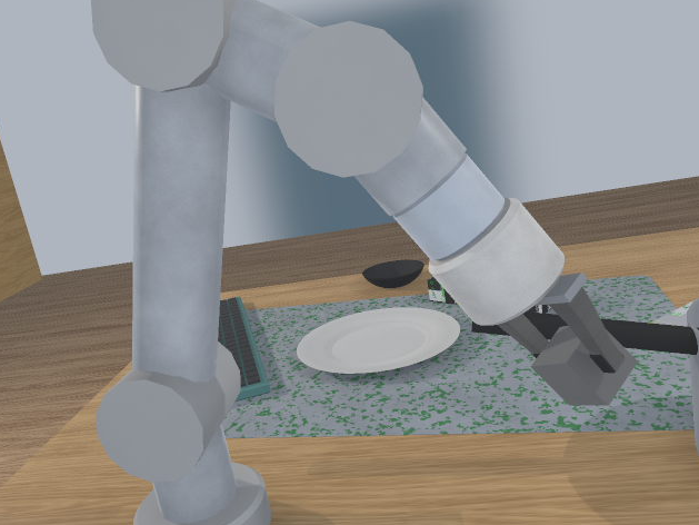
I want to know how far the bowl at column 393, row 270 is from the camera. Answer in a sentence. -> Its depth is about 45.8 inches.
Is the block at column 580, row 370 or pixel column 7, row 473 the nearer one? Tell me briefly. -> Looks like the block at column 580, row 370.
Verify: the plate at column 378, row 340 has smaller depth from the camera than pixel column 35, row 486. -> no
Compute the norm of the vector from the block at column 580, row 370 to the bowl at column 393, row 270. Tell me briefly. -> 30.0 inches
distance from camera to pixel column 199, row 174? Tell me briefly. -> About 15.9 inches from the camera.
Compared with pixel column 102, row 10, is pixel column 645, row 377 closer to the camera? -> no
checking depth order, pixel column 173, row 157 or pixel column 673, row 317 nearer the camera? Answer in a sentence. -> Pretty sure it's pixel column 173, row 157.
